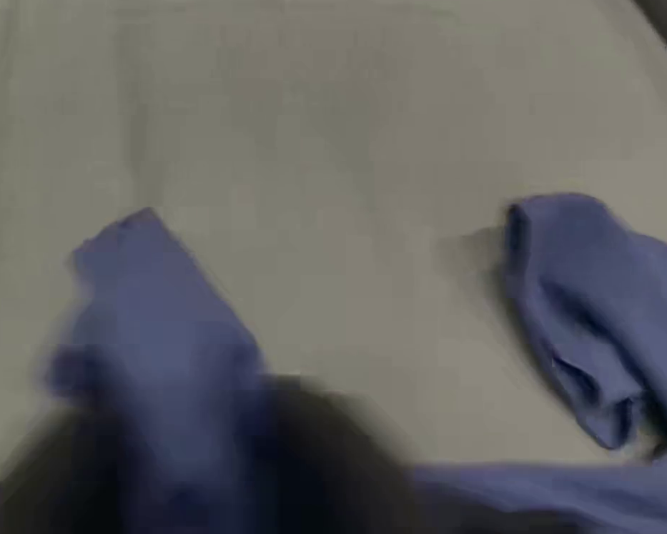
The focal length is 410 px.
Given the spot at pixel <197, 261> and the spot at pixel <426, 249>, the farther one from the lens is the spot at pixel <426, 249>.
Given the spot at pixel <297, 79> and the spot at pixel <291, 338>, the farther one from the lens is the spot at pixel <297, 79>.
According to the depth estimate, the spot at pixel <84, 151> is 0.105 m from the camera.
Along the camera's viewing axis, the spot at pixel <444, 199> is 0.153 m out.
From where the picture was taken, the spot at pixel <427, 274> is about 0.141 m away.
